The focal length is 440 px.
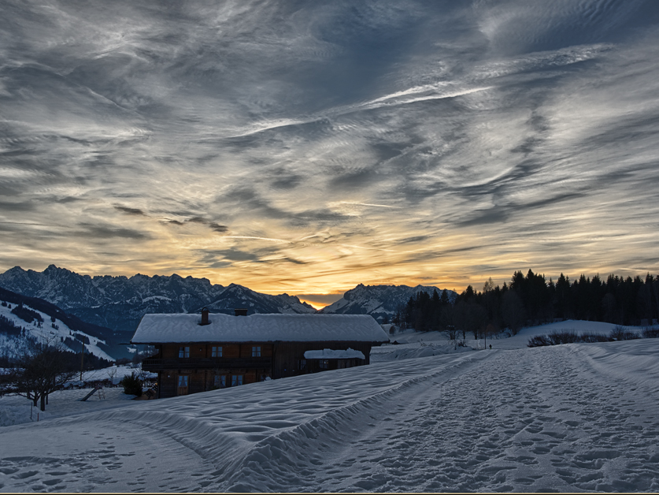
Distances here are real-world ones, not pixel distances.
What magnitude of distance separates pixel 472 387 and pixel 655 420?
7.25 meters

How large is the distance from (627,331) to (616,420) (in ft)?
245

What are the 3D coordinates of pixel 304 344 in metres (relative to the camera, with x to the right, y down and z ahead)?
(-2.39, 9.53, 43.05)

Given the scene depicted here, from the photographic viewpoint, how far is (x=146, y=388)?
52151 millimetres

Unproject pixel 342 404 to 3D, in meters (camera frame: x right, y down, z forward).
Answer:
(0.36, 4.32, 12.08)

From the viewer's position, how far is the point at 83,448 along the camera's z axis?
984 centimetres

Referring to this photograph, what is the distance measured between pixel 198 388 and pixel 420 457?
3740 cm

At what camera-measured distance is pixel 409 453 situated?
296 inches

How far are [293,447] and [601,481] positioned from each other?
4794mm

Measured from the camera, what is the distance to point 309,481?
6564 mm

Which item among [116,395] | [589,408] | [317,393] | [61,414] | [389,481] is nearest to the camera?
[389,481]

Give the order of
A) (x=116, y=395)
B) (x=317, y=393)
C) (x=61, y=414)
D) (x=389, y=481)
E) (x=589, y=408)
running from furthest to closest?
1. (x=116, y=395)
2. (x=61, y=414)
3. (x=317, y=393)
4. (x=589, y=408)
5. (x=389, y=481)

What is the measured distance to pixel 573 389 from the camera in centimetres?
1253

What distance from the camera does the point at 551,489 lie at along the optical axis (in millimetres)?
5644

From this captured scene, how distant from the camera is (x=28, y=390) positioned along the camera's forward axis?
42.1 m

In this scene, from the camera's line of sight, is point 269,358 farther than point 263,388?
Yes

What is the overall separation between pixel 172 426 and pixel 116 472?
4.79 meters

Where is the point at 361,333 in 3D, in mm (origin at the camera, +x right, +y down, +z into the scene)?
(3445, 9060, 46165)

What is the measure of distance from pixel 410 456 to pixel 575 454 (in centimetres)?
262

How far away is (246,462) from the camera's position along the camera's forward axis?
6.88 meters

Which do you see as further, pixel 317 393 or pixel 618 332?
pixel 618 332

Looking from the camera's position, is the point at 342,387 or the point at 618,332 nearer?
the point at 342,387

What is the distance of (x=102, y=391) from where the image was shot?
53428mm
